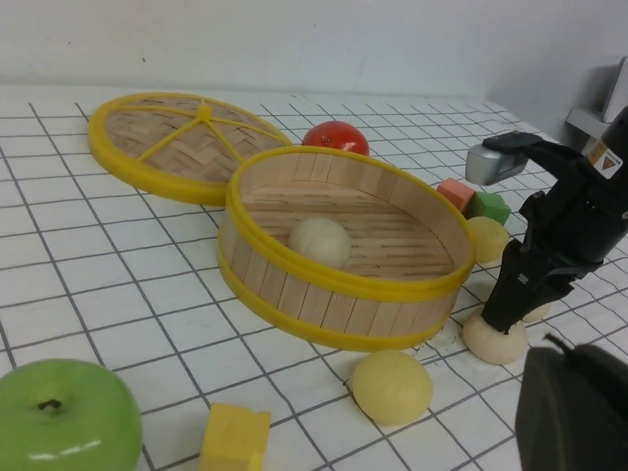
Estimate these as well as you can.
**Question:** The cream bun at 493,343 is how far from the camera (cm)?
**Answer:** about 47.8 centimetres

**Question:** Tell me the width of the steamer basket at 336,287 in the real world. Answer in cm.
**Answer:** about 19.7 centimetres

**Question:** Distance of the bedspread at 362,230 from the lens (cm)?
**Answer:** I don't see any bedspread in this image.

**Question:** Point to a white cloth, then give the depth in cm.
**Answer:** This photo doesn't show any white cloth.

